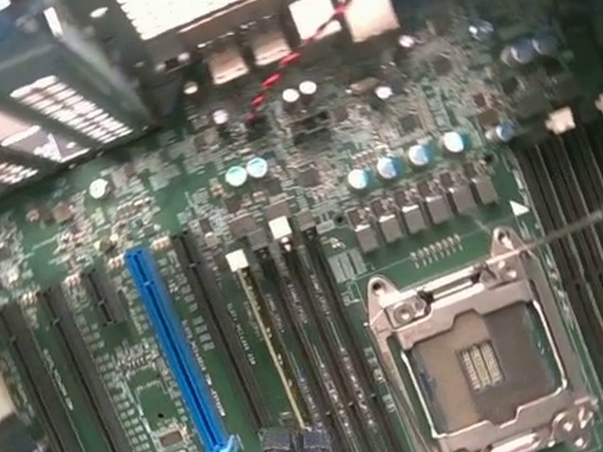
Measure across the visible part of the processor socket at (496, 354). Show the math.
Real size ≈ 7.7 cm
Edge pixels: (394, 393), (564, 329)
Size in pixels = sqrt((564 - 394)^2 + (393 - 329)^2) = 182 px
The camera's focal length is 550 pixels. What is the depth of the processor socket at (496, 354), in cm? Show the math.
Distance from the camera = focal length * real size / size in pixels = 550 * 7.7 / 182 = 23.3 cm
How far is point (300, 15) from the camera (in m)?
0.196
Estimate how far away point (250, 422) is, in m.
0.232
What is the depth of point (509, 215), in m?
0.227
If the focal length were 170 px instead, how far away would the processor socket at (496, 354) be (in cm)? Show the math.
Distance from the camera = focal length * real size / size in pixels = 170 * 7.7 / 182 = 7.2 cm
